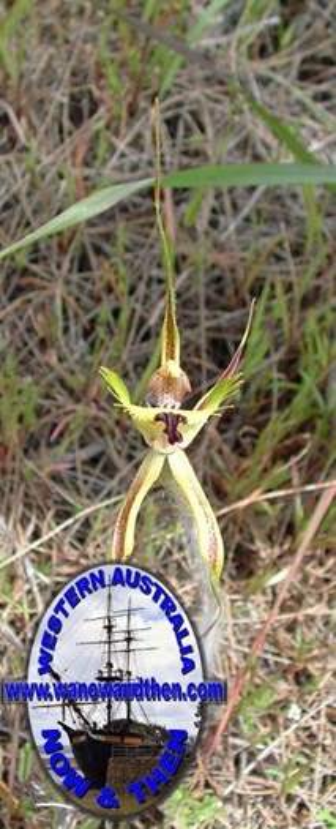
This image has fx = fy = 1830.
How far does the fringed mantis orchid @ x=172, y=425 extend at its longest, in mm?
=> 88
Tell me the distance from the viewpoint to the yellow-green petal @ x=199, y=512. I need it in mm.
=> 350
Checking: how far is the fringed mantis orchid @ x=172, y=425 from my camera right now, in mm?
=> 346
